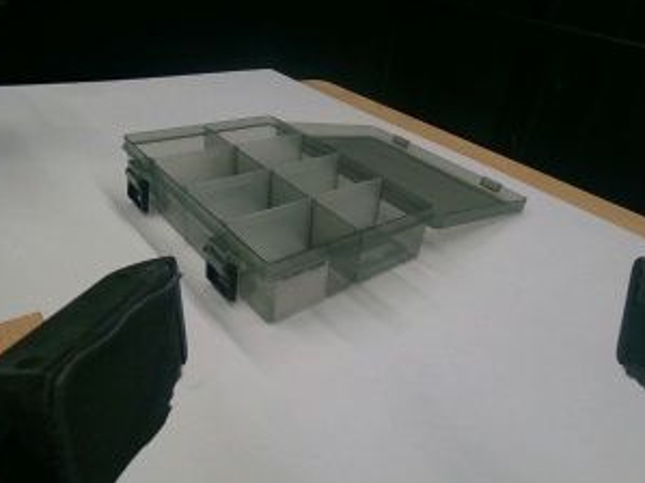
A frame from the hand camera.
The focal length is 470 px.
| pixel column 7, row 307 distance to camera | 0.8 ft |
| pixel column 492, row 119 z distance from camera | 5.0 ft |
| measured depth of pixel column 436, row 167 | 1.5 ft |
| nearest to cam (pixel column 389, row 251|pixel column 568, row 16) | Pixel column 389, row 251 |
